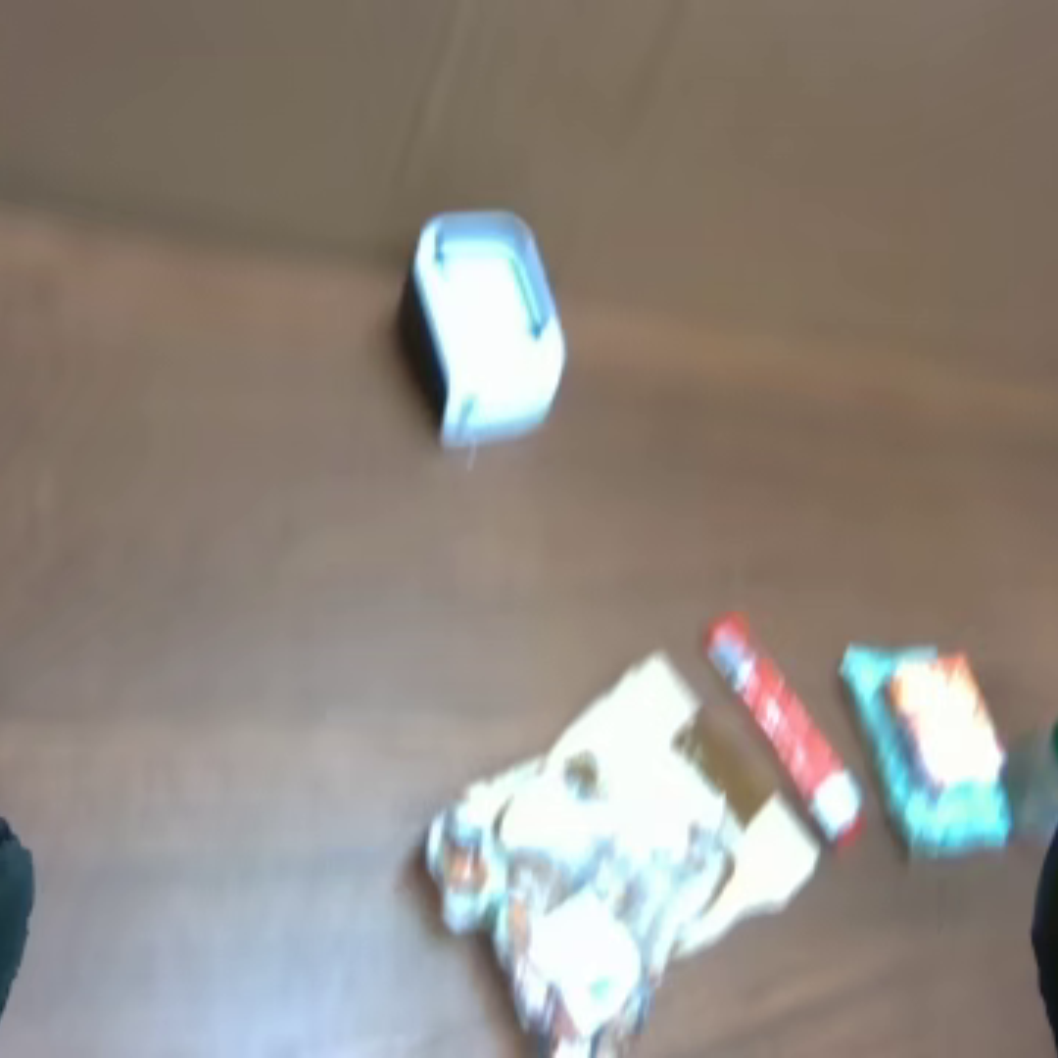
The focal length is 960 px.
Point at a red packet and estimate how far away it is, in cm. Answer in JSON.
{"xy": [812, 762], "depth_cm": 60.5}
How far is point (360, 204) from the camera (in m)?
0.700
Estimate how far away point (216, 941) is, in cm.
44.6
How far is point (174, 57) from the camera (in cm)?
59.0
